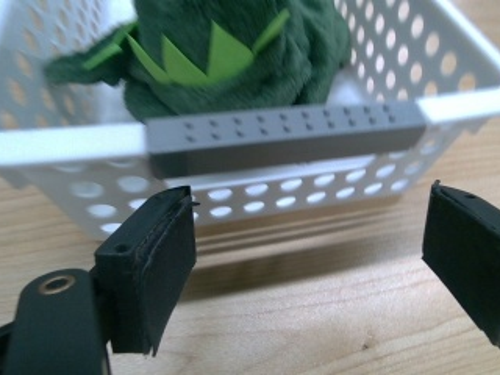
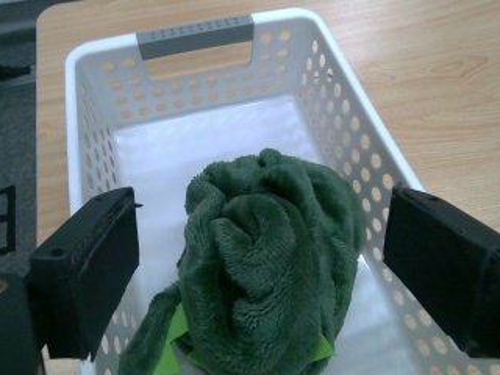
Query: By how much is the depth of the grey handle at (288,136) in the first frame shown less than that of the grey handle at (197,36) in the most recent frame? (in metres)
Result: 0.129 m
